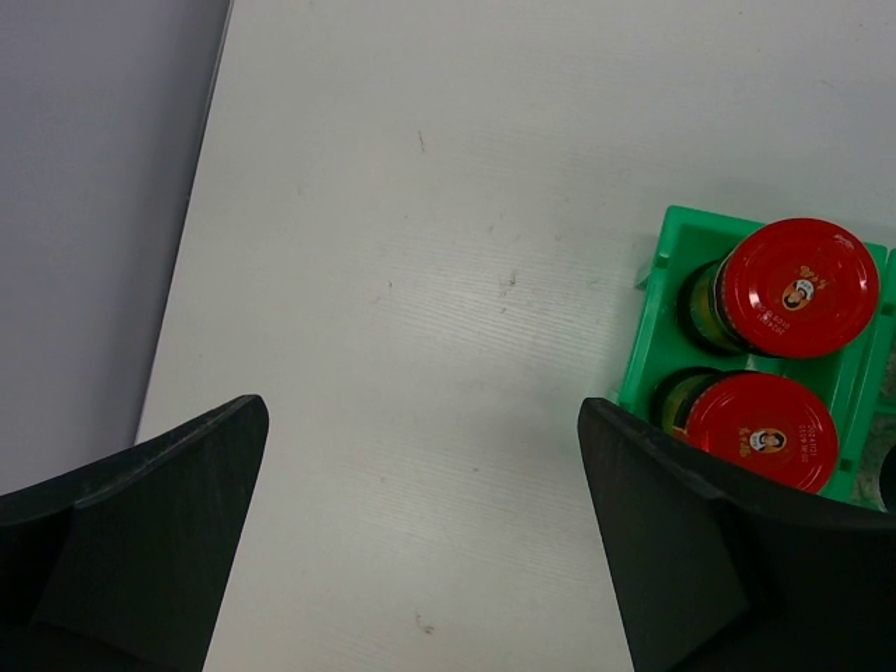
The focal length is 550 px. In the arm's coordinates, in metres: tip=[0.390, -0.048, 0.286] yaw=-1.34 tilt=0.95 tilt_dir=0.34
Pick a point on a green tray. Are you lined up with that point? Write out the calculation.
Green tray: at (695, 238)
Going straight down, the gripper lands at: (491, 388)
Offset right in the picture: about 0.126 m
Offset up in the picture: about 0.091 m
Picture right, in the arm's axes = (cos(yaw), sin(yaw)) = (cos(-1.34), sin(-1.34)) = (0.229, -0.973)
Picture up, in the arm's axes = (-sin(yaw), cos(yaw)) = (0.973, 0.229)
Move = offset right * picture right + offset up * picture up = 0.126 * (0.229, -0.973) + 0.091 * (0.973, 0.229) = (0.117, -0.102) m
Goal = tip + move = (0.390, -0.048) + (0.117, -0.102) = (0.507, -0.150) m
Length of the move = sqrt(0.117^2 + (-0.102)^2) = 0.155 m
Lined up (within 0.02 m)? 0.155 >= 0.02, so no
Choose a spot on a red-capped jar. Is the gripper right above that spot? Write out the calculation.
Red-capped jar: at (794, 293)
Going straight down, the gripper lands at: (491, 388)
Offset right in the picture: about 0.150 m
Offset up in the picture: about 0.048 m
Picture right, in the arm's axes = (cos(yaw), sin(yaw)) = (cos(-1.34), sin(-1.34)) = (0.229, -0.973)
Picture up, in the arm's axes = (-sin(yaw), cos(yaw)) = (0.973, 0.229)
Move = offset right * picture right + offset up * picture up = 0.150 * (0.229, -0.973) + 0.048 * (0.973, 0.229) = (0.081, -0.135) m
Goal = tip + move = (0.390, -0.048) + (0.081, -0.135) = (0.471, -0.183) m
Length of the move = sqrt(0.081^2 + (-0.135)^2) = 0.157 m
Lined up (within 0.02 m)? 0.157 >= 0.02, so no
